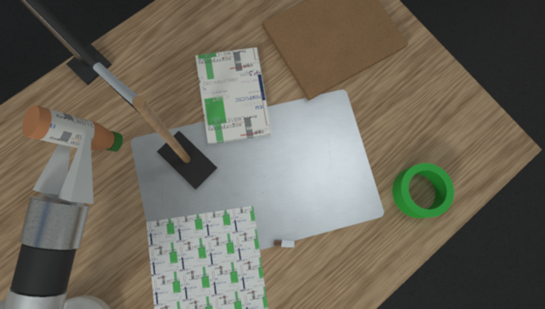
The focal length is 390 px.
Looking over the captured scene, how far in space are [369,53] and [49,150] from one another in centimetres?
68.8

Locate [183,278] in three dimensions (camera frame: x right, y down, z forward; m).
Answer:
(-0.170, 0.236, 0.735)

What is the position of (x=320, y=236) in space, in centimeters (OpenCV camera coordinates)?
(9.5, 16.3, 76.7)

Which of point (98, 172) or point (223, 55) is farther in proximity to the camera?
point (223, 55)

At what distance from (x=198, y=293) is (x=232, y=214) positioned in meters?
0.161

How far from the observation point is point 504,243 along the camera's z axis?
1.743m

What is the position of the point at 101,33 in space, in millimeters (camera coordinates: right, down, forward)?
(-809, -575, 1831)

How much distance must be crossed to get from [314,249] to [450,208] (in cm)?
29.4

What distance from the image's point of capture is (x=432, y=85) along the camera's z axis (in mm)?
846

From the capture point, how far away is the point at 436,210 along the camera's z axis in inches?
29.20

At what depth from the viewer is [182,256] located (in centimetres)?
74.3

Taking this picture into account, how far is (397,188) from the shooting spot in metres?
0.766

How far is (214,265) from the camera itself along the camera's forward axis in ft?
2.439

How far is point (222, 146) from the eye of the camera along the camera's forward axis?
0.791 m

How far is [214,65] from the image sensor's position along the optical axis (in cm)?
81.0

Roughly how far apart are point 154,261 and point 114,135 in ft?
0.924

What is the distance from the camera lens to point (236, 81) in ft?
2.644

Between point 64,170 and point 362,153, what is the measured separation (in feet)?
1.800

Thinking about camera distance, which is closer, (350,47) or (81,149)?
(81,149)

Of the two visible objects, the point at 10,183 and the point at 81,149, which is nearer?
the point at 81,149

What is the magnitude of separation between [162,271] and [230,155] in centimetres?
25.9

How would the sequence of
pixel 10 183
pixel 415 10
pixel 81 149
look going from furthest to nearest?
pixel 415 10 → pixel 10 183 → pixel 81 149

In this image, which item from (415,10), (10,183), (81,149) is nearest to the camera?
(81,149)
